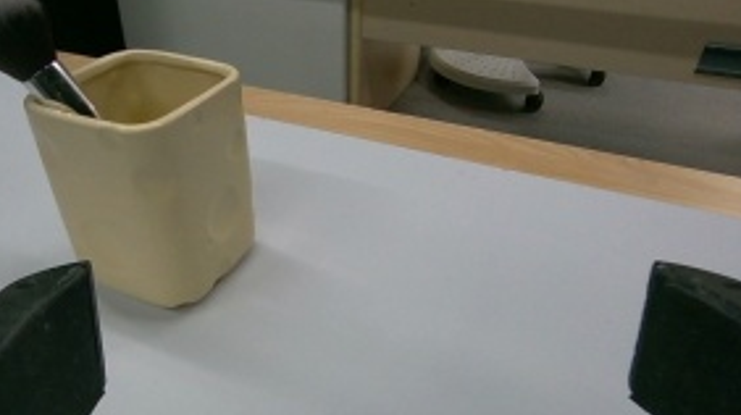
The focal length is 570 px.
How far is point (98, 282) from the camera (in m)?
0.322
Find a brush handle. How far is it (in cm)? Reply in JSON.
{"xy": [53, 85], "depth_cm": 25.3}
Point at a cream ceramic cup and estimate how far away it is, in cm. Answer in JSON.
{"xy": [145, 166], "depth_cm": 24.1}
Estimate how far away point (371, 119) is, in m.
0.520
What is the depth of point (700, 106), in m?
1.810
